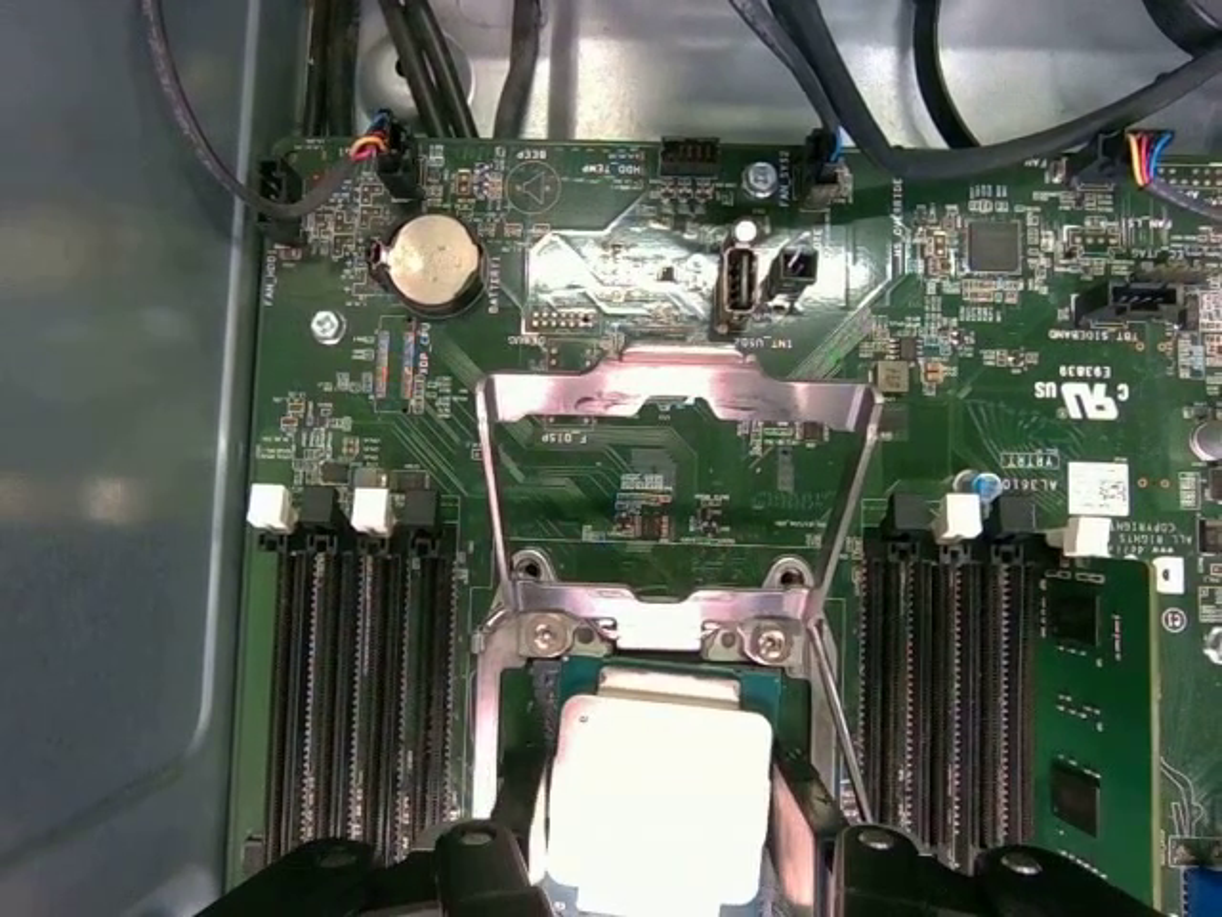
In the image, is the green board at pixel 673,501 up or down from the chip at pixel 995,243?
down
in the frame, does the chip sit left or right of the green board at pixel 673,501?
right
